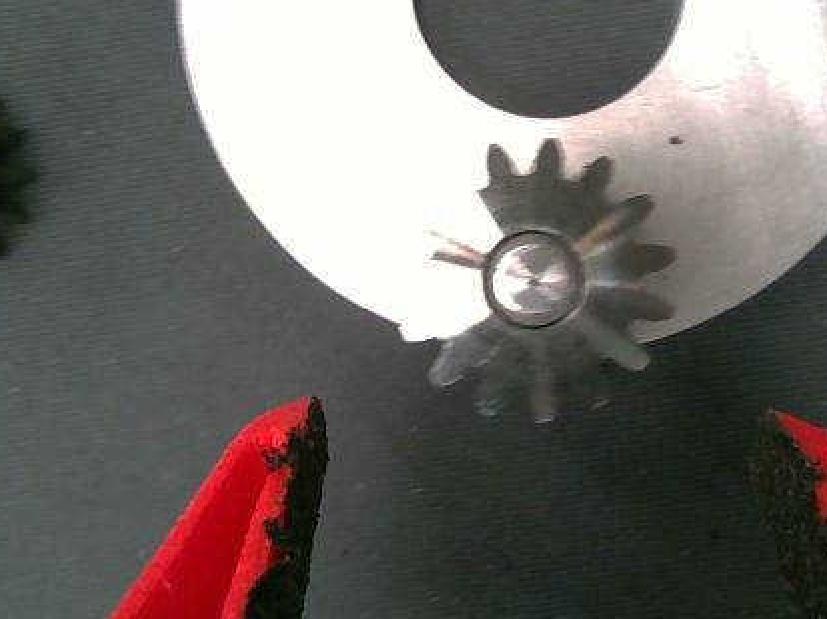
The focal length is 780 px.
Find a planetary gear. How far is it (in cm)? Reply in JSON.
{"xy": [568, 268], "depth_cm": 12.1}
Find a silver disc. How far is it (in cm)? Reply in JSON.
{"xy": [350, 142], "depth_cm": 14.6}
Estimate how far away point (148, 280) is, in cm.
15.3
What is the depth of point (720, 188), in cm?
14.3
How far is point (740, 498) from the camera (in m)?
0.15
